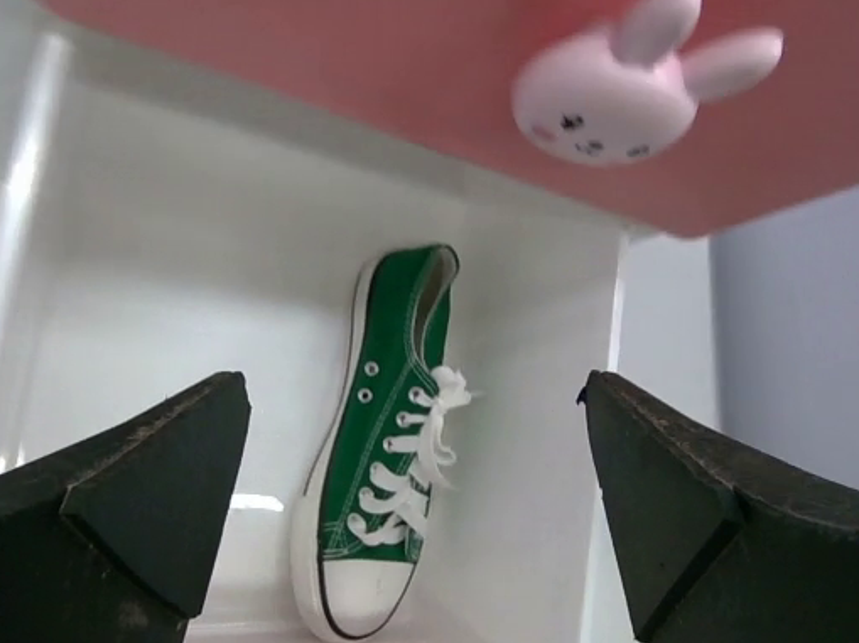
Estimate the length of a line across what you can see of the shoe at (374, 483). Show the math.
Actual size ≈ 25.4 cm
Opposite edges: (330, 642), (441, 246)
Size in pixels = √((441 − 330)² + (642 − 246)²) = 411 px
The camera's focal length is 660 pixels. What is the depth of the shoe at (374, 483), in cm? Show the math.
Depth = focal length × actual size / size in pixels = 660 × 25.4 / 411 = 40.8 cm
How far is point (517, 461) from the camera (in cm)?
40.7
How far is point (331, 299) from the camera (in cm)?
45.8
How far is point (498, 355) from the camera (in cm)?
44.1
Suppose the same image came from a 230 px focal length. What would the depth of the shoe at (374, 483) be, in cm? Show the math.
Depth = focal length × actual size / size in pixels = 230 × 25.4 / 411 = 14.2 cm
